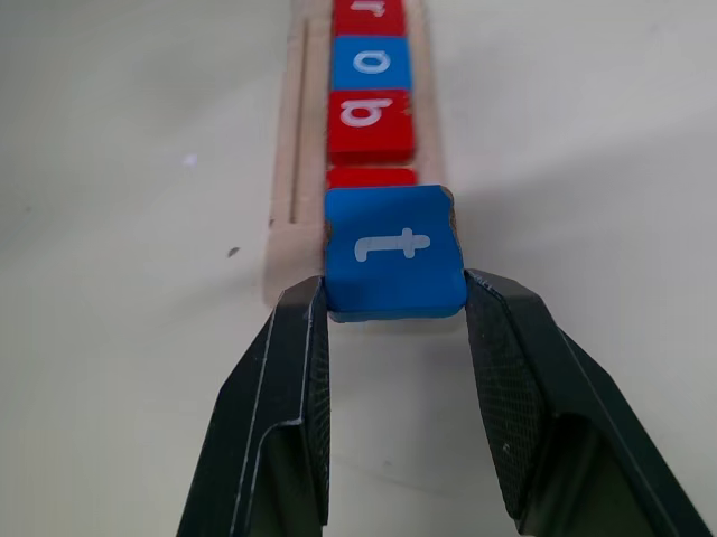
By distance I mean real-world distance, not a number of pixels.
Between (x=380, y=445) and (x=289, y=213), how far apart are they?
0.083m

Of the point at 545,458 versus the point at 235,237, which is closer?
the point at 545,458

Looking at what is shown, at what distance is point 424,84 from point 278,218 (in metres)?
0.084

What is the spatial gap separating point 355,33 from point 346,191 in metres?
0.109

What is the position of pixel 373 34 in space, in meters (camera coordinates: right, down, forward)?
(0.009, -0.100, 0.187)

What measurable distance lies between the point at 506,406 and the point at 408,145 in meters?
0.112

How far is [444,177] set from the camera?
6.20 inches

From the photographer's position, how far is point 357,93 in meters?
0.172

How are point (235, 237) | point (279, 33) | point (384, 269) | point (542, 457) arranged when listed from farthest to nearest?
point (279, 33) > point (235, 237) > point (384, 269) > point (542, 457)

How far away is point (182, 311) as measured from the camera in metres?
0.138

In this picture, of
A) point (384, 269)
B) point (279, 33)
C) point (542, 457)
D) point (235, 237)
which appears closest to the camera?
point (542, 457)

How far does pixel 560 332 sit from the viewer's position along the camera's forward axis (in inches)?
2.72

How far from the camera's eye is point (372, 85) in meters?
0.174

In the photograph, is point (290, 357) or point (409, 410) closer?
point (290, 357)

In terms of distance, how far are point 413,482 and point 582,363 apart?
0.178ft

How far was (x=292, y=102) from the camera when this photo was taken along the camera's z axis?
0.176m

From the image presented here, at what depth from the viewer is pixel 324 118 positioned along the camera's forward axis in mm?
171

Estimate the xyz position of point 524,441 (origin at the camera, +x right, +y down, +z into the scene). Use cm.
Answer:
(2.5, 2.5, 6.4)

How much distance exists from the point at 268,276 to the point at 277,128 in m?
0.065

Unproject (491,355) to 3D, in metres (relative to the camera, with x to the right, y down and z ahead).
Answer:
(0.025, 0.016, 0.080)

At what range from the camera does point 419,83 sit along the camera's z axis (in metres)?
0.179

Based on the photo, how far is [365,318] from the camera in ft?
0.330
